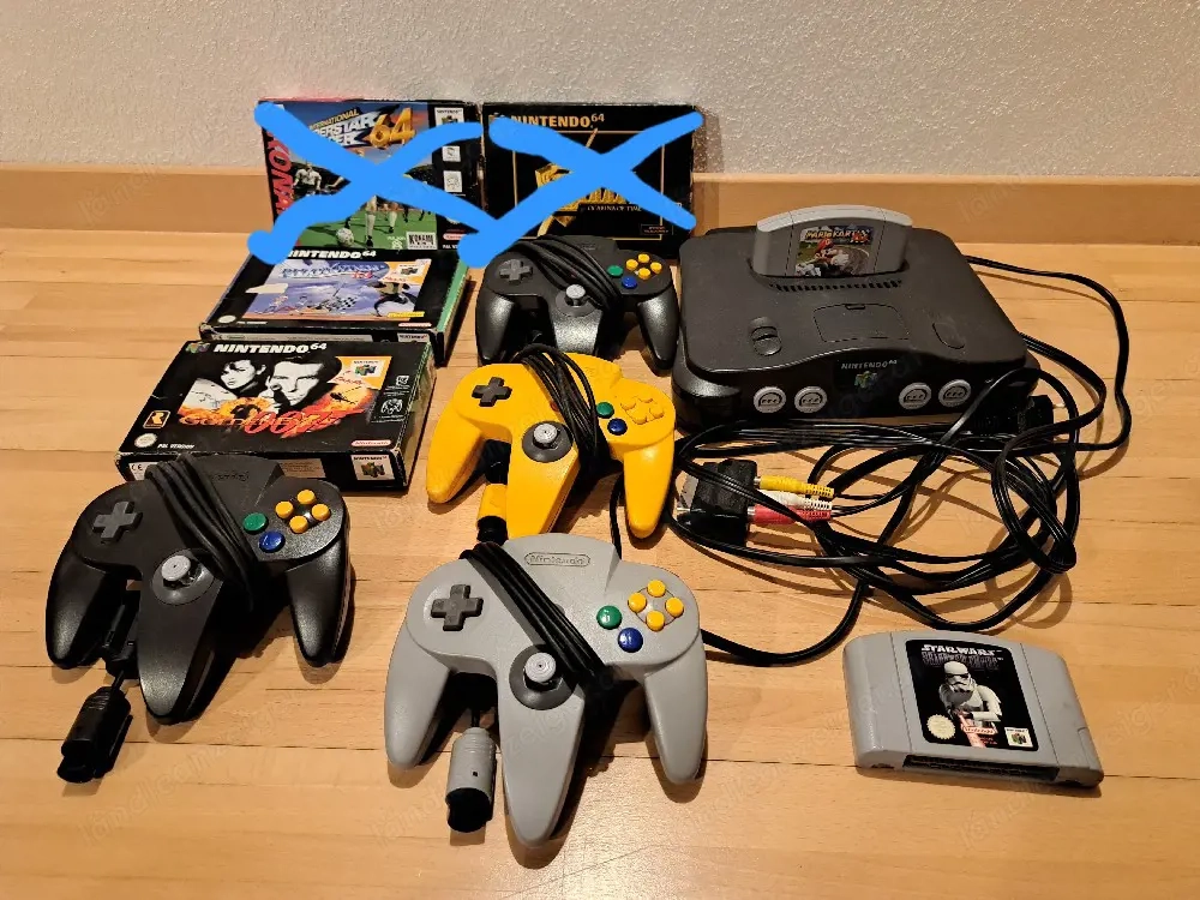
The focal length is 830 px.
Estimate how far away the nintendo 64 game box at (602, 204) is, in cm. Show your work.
Opposite edges: (484, 180), (692, 180)
Actual size ≈ 18.7 cm
Size in the image = 692 - 484 = 208 px
Distance from the camera = focal length × actual size / size in the image = 830 × 18.7 / 208 = 74.6 cm
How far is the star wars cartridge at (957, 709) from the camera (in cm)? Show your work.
Opposite edges: (845, 694), (1084, 716)
Actual size ≈ 12.4 cm
Size in the image = √((1084 - 845)² + (716 - 694)²) = 240 px
Distance from the camera = focal length × actual size / size in the image = 830 × 12.4 / 240 = 42.9 cm
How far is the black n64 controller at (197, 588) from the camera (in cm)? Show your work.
Opposite edges: (48, 588), (351, 588)
Actual size ≈ 16.9 cm
Size in the image = 351 - 48 = 303 px
Distance from the camera = focal length × actual size / size in the image = 830 × 16.9 / 303 = 46.3 cm
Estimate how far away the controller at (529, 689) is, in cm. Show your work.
Opposite edges: (385, 689), (708, 689)
Actual size ≈ 16.4 cm
Size in the image = 708 - 385 = 323 px
Distance from the camera = focal length × actual size / size in the image = 830 × 16.4 / 323 = 42.1 cm
